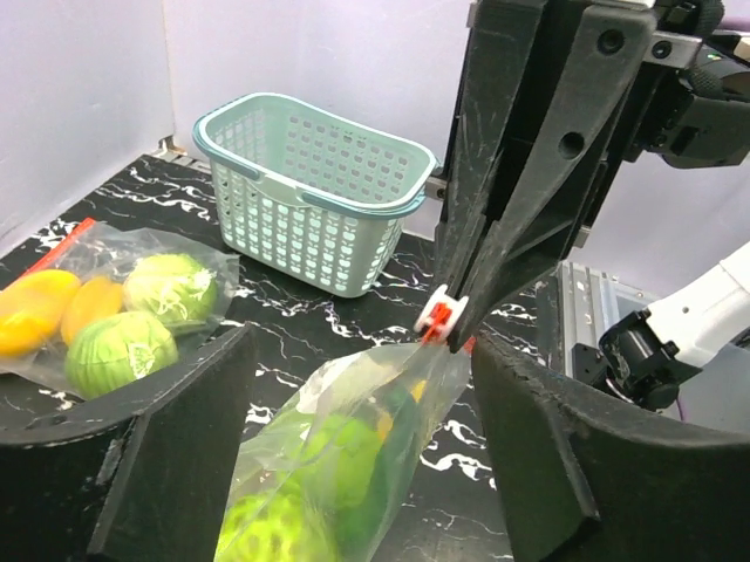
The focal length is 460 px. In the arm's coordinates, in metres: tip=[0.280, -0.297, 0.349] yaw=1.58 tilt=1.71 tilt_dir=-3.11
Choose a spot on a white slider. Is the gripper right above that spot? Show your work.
White slider: at (443, 314)
Going straight down, the gripper lands at: (313, 514)
Error right in the picture: about 0.027 m
Error up in the picture: about 0.010 m
Picture right, in the arm's axes = (cos(yaw), sin(yaw)) = (cos(1.58), sin(1.58)) = (-0.009, 1.000)
Picture up, in the arm's axes = (-sin(yaw), cos(yaw)) = (-1.000, -0.009)
Move = error right * picture right + error up * picture up = 0.027 * (-0.009, 1.000) + 0.010 * (-1.000, -0.009) = (-0.010, 0.027) m
New position = tip + move = (0.280, -0.297) + (-0.010, 0.027) = (0.270, -0.270) m
Length of the move = sqrt((-0.010)^2 + 0.027^2) = 0.029 m
Lined up (within 0.02 m)? 0.029 >= 0.02, so no
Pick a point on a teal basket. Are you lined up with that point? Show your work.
Teal basket: at (311, 199)
Going straight down, the gripper lands at: (313, 514)
Error right in the picture: about -0.031 m
Error up in the picture: about 0.343 m
Picture right, in the arm's axes = (cos(yaw), sin(yaw)) = (cos(1.58), sin(1.58)) = (-0.009, 1.000)
Picture up, in the arm's axes = (-sin(yaw), cos(yaw)) = (-1.000, -0.009)
Move = error right * picture right + error up * picture up = -0.031 * (-0.009, 1.000) + 0.343 * (-1.000, -0.009) = (-0.343, -0.034) m
New position = tip + move = (0.280, -0.297) + (-0.343, -0.034) = (-0.063, -0.331) m
Length of the move = sqrt((-0.343)^2 + (-0.034)^2) = 0.345 m
Lined up (within 0.02 m)? 0.345 >= 0.02, so no
